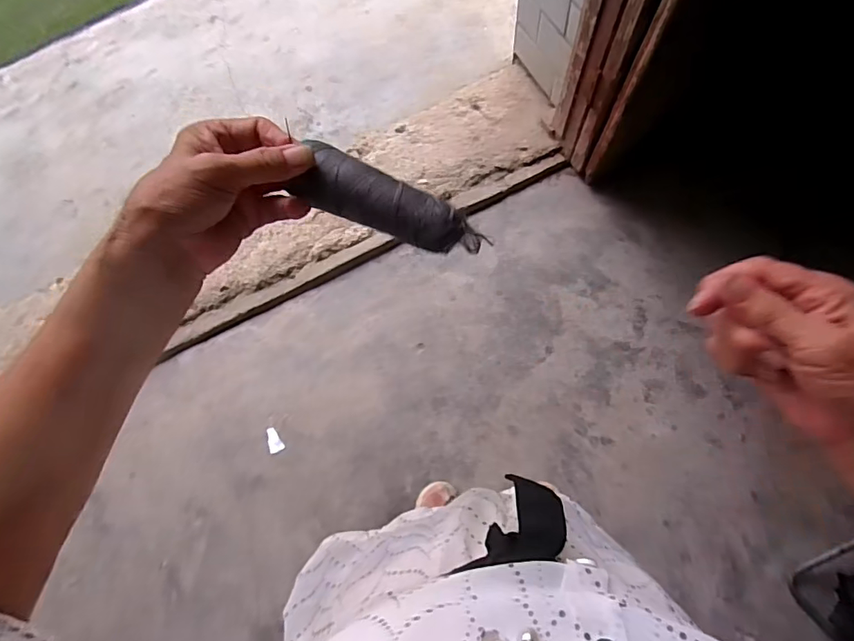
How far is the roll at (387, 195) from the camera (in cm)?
30.9
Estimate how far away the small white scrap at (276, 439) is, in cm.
121.8
